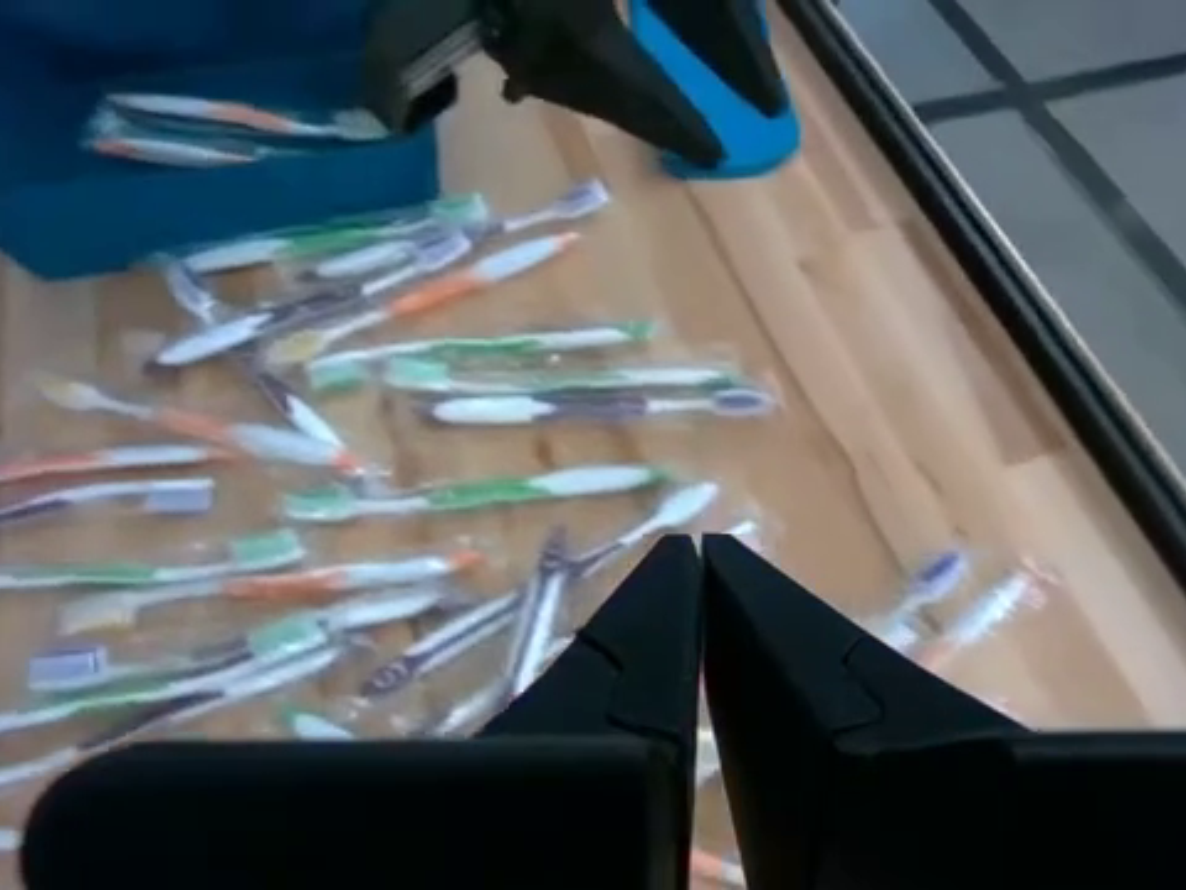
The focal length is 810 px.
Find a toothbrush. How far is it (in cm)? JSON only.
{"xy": [327, 505], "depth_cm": 38.8}
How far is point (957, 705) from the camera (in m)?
0.06
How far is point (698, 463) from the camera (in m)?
0.41
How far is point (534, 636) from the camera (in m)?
0.36
